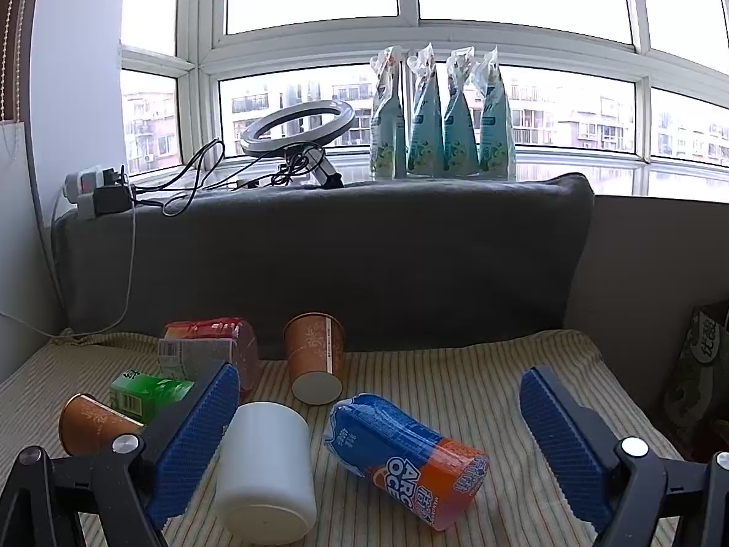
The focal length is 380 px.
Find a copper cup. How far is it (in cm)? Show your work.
Location: (313, 336)
Endpoints: (288, 358), (343, 358)
Apparent size = 343 - 288 = 55 px
True size ≈ 5.8 cm
Distance from the camera = focal length * true size / apparent size = 380 * 5.8 / 55 = 40.1 cm
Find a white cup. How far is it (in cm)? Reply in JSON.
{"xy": [266, 492], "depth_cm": 20.0}
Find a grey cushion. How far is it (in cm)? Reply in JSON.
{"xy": [416, 264], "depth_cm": 47.3}
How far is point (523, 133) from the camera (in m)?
1.197
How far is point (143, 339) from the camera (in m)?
0.485
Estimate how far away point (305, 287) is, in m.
0.479
